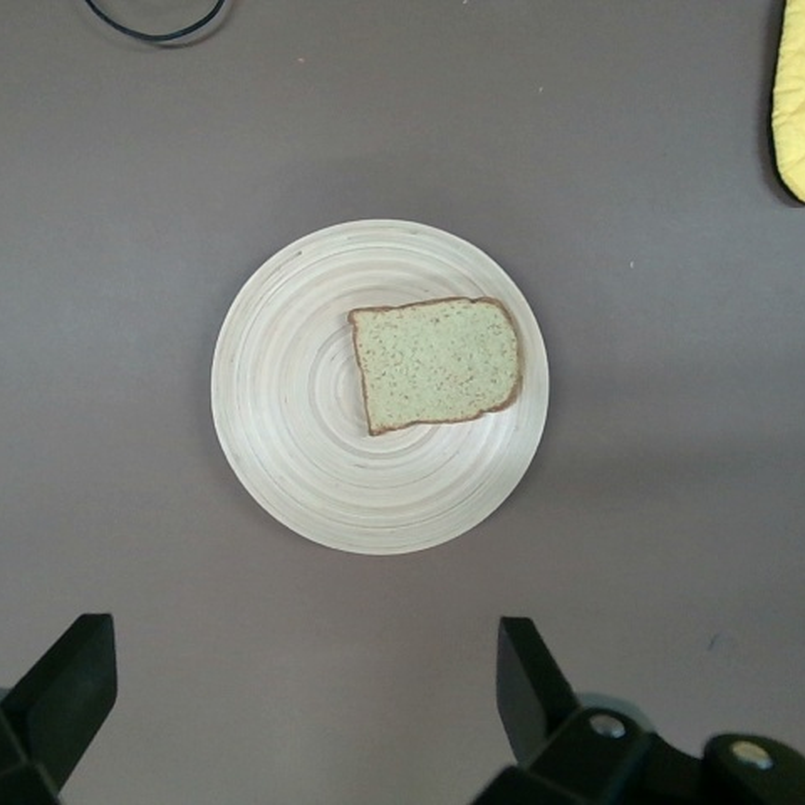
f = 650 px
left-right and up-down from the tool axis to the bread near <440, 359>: Right: 9.2 centimetres / up: 7.0 centimetres
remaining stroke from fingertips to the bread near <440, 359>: 42.3 centimetres
